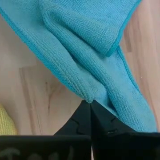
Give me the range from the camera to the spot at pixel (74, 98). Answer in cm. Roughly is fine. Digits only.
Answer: 18
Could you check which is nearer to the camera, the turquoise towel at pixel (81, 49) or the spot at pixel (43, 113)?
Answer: turquoise towel at pixel (81, 49)
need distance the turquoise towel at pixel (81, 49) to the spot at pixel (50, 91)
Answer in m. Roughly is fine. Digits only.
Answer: 0.06
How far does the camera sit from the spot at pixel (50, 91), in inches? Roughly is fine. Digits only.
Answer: 7
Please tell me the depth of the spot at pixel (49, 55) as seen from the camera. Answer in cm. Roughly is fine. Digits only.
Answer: 12
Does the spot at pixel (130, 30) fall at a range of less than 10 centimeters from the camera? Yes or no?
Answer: No
